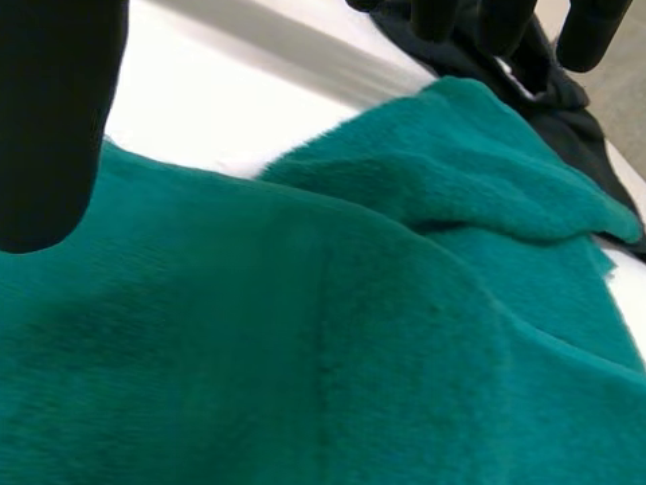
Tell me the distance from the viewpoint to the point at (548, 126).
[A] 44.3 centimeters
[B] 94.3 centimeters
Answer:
A
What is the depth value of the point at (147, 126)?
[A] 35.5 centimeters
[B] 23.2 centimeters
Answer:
B
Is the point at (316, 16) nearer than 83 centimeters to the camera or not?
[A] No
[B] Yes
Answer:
B
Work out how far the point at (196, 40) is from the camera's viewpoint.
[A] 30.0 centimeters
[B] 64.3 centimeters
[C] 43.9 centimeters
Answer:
A
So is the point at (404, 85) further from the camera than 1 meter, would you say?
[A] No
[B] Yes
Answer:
A
